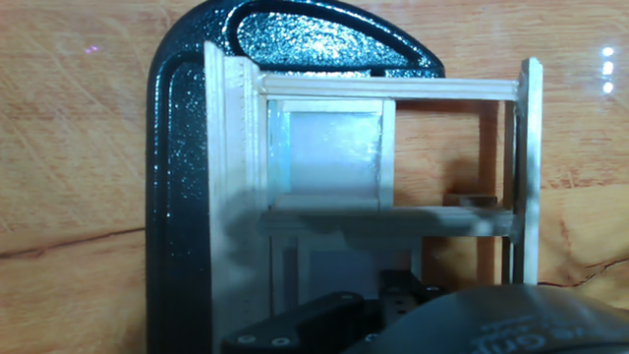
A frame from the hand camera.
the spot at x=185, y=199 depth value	212 mm
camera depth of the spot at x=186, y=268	214 mm
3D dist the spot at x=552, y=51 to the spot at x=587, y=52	20 mm
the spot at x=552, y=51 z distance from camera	238 mm
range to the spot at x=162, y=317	216 mm
